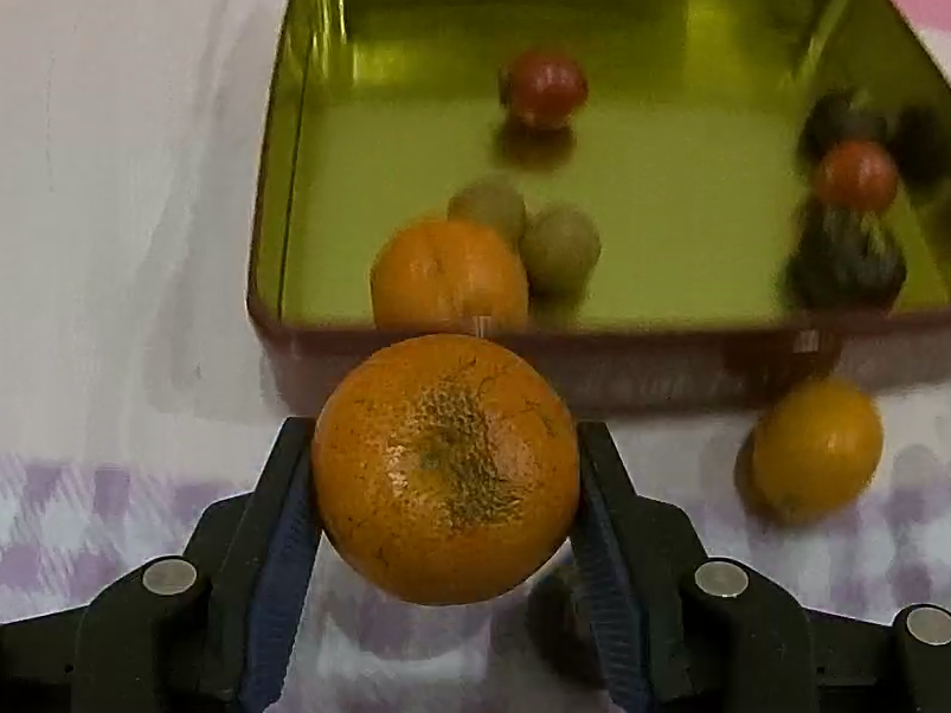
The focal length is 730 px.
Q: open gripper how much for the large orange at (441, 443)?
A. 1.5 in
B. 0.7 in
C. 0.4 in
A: A. 1.5 in
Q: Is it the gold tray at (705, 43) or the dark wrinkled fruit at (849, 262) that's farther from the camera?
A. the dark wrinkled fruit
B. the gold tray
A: B. the gold tray
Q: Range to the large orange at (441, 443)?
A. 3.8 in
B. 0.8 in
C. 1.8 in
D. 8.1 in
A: A. 3.8 in
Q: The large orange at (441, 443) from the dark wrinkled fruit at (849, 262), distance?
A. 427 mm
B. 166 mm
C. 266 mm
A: B. 166 mm
